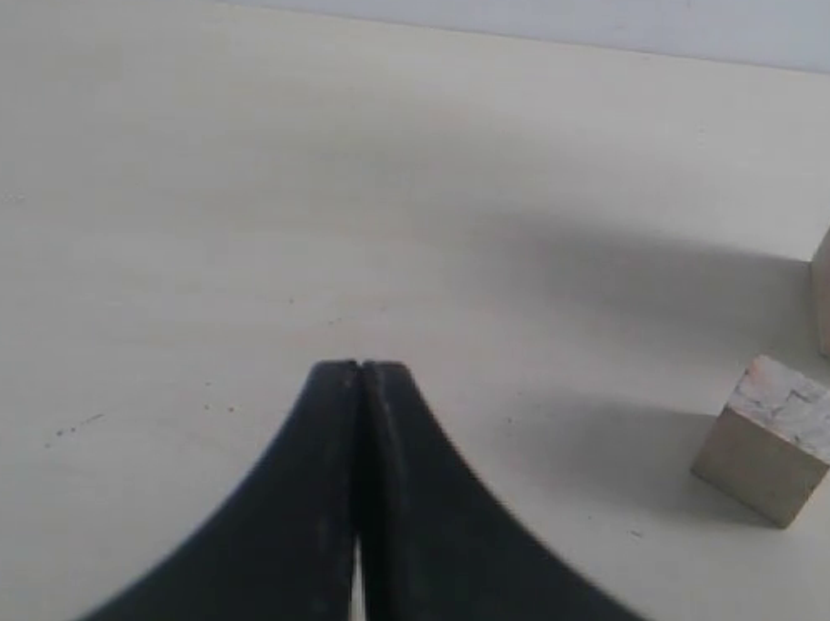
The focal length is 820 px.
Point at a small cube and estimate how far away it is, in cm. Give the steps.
Location: (779, 433)
Endpoints: (739, 500), (809, 381)
Apparent size = √((809 − 739)² + (500 − 381)²) = 138 px
Actual size ≈ 5.3 cm
Depth = focal length × actual size ÷ apparent size = 820 × 5.3 ÷ 138 = 31.5 cm
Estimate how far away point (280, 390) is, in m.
0.34
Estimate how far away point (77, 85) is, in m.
0.53
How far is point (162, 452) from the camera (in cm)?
31.1
